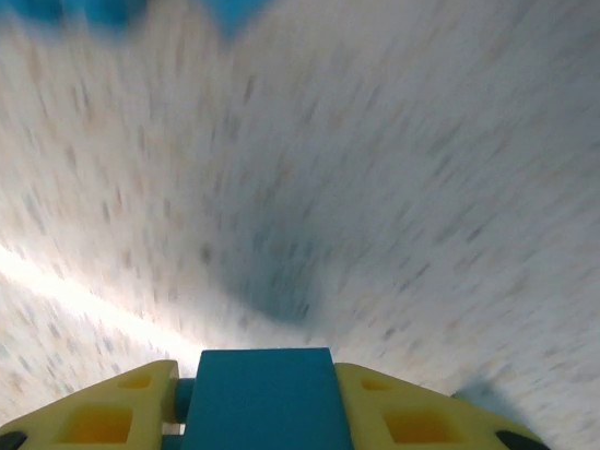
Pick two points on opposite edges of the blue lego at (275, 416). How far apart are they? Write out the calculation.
Real span ~ 2.6 cm
Opposite edges: (187, 416), (345, 416)
Span in pixels = 345 - 187 = 158 px
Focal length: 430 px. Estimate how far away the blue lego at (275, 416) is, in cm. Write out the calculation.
Distance = focal length * real span / span in pixels = 430 * 2.6 / 158 = 7.1 cm
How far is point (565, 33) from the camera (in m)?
0.117
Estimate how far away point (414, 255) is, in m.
0.129
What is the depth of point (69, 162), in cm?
11.7
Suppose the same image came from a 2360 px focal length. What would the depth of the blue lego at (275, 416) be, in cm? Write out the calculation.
Distance = focal length * real span / span in pixels = 2360 * 2.6 / 158 = 38.8 cm
